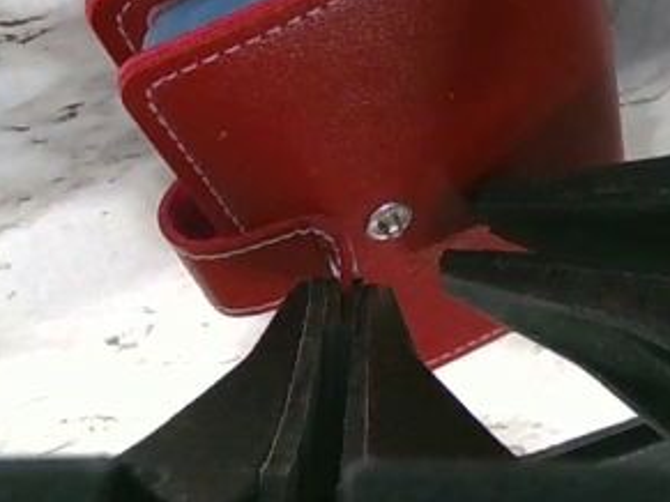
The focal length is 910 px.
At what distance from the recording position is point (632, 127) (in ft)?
0.63

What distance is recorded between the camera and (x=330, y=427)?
0.303 ft

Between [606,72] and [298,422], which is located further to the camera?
[606,72]

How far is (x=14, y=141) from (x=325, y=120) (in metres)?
0.05

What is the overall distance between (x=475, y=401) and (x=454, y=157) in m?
0.13

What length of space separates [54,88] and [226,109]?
33mm

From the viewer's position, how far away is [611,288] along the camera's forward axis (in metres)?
0.13

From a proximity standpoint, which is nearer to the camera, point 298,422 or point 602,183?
point 298,422

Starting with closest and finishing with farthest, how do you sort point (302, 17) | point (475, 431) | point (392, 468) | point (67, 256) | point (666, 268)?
point (392, 468) < point (475, 431) < point (302, 17) < point (666, 268) < point (67, 256)

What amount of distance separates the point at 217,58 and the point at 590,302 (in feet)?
0.20

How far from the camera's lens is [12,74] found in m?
0.14

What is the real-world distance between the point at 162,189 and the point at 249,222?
27mm

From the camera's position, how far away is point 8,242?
0.16 meters

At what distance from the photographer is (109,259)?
0.17 m

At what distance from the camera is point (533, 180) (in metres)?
0.15

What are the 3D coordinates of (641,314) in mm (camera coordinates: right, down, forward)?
(42, 9, 122)

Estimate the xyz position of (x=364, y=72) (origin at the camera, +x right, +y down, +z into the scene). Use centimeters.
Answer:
(0.4, -2.6, 12.9)

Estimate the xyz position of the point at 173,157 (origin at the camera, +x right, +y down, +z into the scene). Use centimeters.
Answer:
(-2.3, -1.3, 12.9)

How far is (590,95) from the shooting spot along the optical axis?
0.499 feet

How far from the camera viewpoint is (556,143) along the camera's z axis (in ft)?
0.52

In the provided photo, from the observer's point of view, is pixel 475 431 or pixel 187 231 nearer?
pixel 475 431

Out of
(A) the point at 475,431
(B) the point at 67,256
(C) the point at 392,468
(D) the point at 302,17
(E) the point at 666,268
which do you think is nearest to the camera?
(C) the point at 392,468

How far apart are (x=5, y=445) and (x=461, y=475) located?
0.19m
